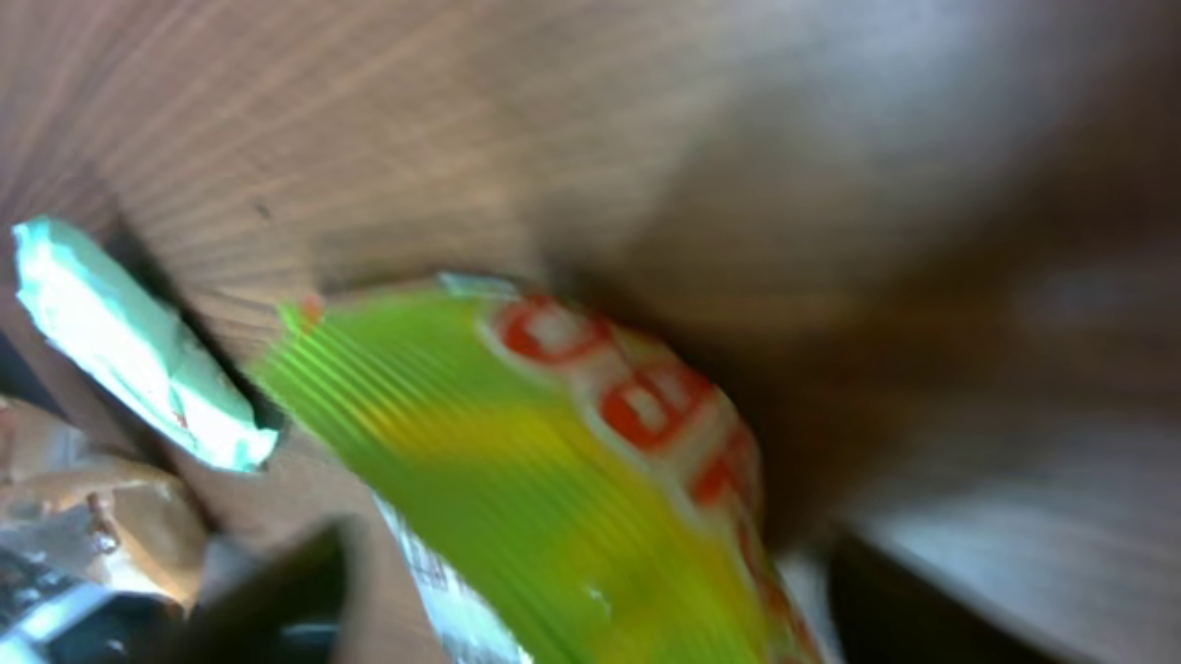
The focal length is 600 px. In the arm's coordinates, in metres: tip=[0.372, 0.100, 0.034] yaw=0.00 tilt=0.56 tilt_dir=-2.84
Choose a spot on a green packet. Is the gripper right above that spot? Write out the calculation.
Green packet: at (552, 460)
Spot straight below the gripper: (692, 396)
Offset right in the image ≈ -0.002 m
Offset up in the image ≈ 0.023 m (measured parallel to the ground, though from here the point appears below the landing spot)
Image right, in the arm's axes = (cos(yaw), sin(yaw)) = (cos(0.00), sin(0.00)) = (1.000, 0.000)
Image up, in the arm's axes = (-sin(yaw), cos(yaw)) = (0.000, 1.000)
Move = offset right * image right + offset up * image up = -0.002 * (1.000, 0.000) + 0.023 * (0.000, 1.000) = (-0.002, 0.023) m
New position = tip + move = (0.372, 0.100) + (-0.002, 0.023) = (0.370, 0.123) m
Distance to move = sqrt((-0.002)^2 + 0.023^2) = 0.023 m
Lined up (within 0.02 m)? 0.023 >= 0.02, so no
